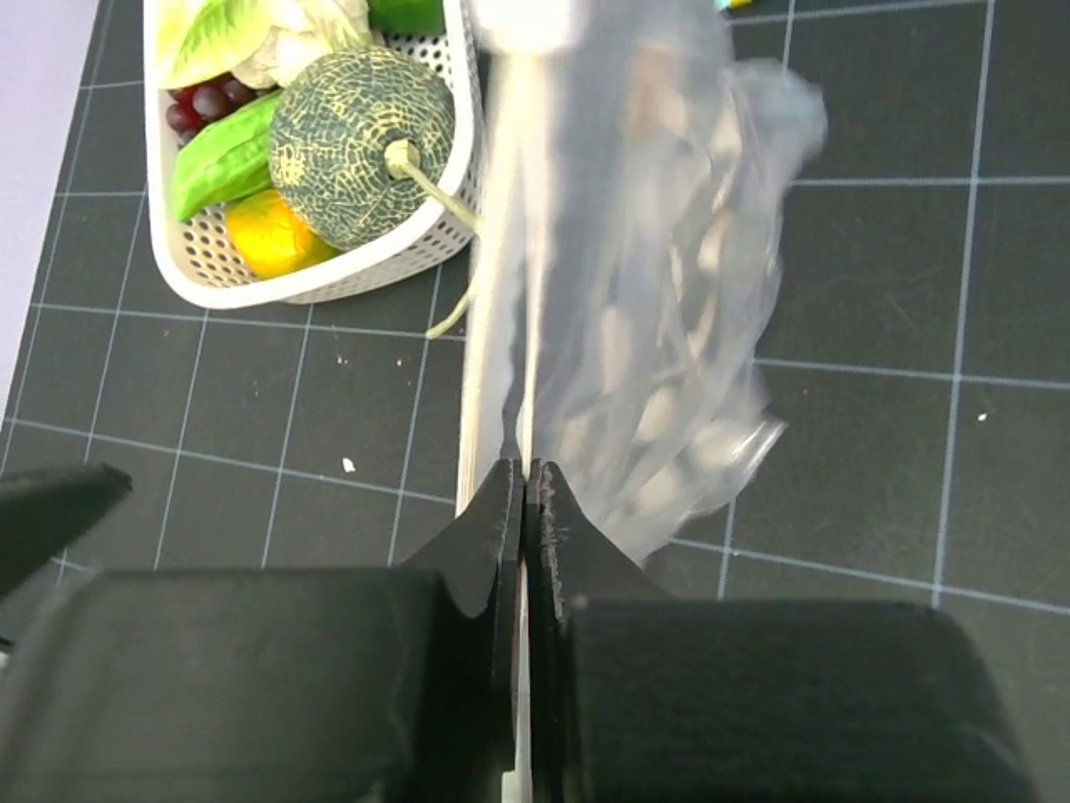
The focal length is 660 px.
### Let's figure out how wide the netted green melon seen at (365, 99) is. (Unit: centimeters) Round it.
Just about 11 centimeters.

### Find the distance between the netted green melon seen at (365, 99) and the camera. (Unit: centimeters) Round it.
34 centimeters.

